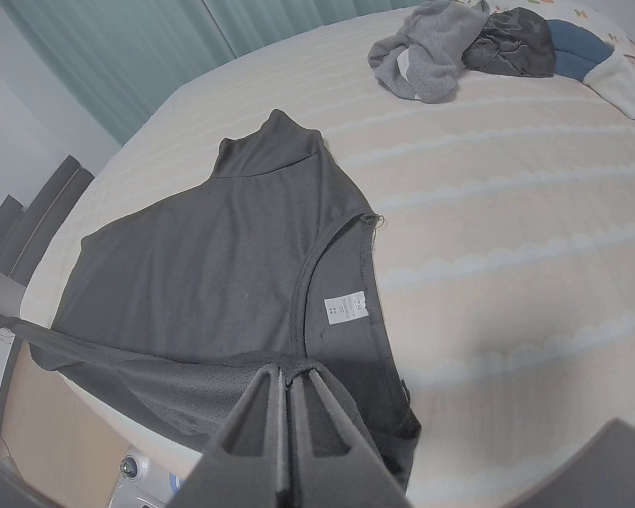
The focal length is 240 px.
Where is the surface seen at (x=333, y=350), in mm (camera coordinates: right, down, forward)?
(13, 72, 172)

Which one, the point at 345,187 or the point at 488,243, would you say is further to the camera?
the point at 345,187

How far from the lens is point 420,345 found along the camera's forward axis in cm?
16.2

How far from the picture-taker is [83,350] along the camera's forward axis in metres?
0.208

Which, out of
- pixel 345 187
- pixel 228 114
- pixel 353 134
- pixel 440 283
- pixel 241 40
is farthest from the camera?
pixel 241 40

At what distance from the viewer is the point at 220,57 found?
115.2cm

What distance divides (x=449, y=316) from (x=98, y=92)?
2.808 meters

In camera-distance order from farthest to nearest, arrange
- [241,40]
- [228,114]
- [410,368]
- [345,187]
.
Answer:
[241,40] > [228,114] > [345,187] > [410,368]

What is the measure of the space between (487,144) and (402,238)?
0.538 ft

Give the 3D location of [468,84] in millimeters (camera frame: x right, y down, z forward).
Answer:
(250, -259, 296)

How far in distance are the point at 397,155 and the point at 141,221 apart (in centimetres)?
42.0

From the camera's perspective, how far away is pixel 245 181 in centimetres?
30.8

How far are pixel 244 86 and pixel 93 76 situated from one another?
2.077 meters

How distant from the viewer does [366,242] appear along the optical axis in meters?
0.212

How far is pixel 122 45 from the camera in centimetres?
98.5

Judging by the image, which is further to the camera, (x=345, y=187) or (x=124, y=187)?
(x=124, y=187)

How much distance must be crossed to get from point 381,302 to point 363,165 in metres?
0.160

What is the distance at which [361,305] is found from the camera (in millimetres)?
186

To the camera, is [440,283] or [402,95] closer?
[440,283]

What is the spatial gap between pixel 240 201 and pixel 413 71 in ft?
1.010

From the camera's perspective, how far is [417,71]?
10.63 inches

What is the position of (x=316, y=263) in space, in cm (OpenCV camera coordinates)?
(-0.1, 0.9, 21.4)

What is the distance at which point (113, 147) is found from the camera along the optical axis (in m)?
1.825
